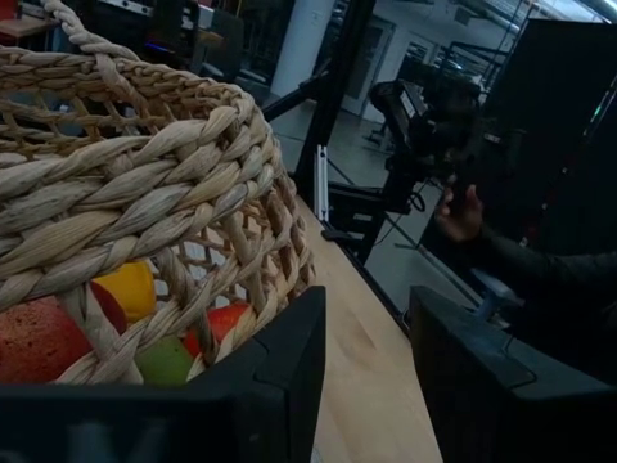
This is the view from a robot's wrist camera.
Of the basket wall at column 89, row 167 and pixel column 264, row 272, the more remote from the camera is pixel column 264, row 272.
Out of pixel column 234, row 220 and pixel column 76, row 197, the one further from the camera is pixel column 234, row 220.
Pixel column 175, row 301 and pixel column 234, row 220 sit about 1 inch from each other.
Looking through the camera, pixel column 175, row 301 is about 4 inches away.
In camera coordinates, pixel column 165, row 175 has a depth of 4 inches.
